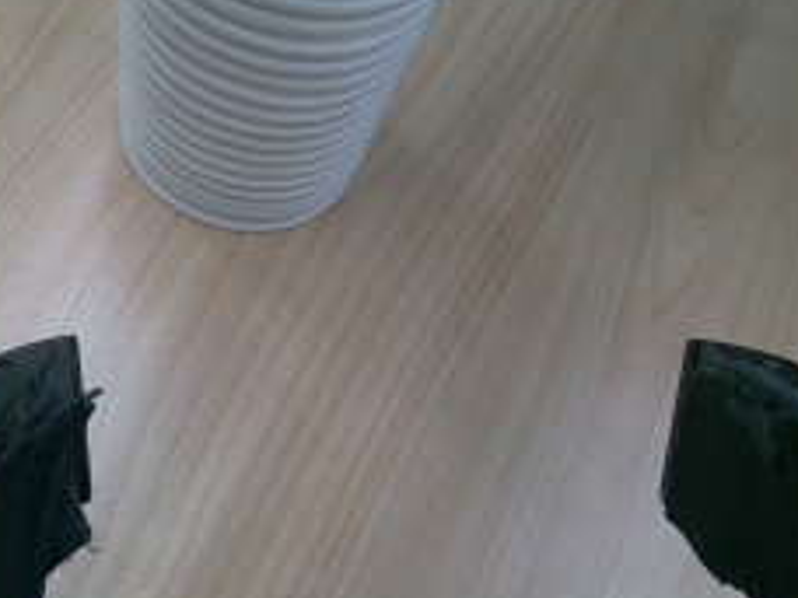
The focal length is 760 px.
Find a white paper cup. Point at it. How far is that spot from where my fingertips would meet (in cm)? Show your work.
Where the fingertips would meet: pixel (369, 414), depth ≈ 11.2 cm
White paper cup: pixel (267, 33), depth ≈ 14.7 cm
Forward = object depth - fingertip depth = 14.7 - 11.2 = 3.5 cm
Right of the fingertips ≈ -1.6 cm
Down from the fingertips ≈ -7.2 cm
Straight-line distance = sqrt(forward^2 + right^2 + down^2) = sqrt(3.5^2 + (-1.6)^2 + (-7.2)^2) = 8.2 cm
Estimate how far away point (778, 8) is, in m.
0.305
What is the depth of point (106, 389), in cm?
19.2
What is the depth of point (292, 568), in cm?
18.5
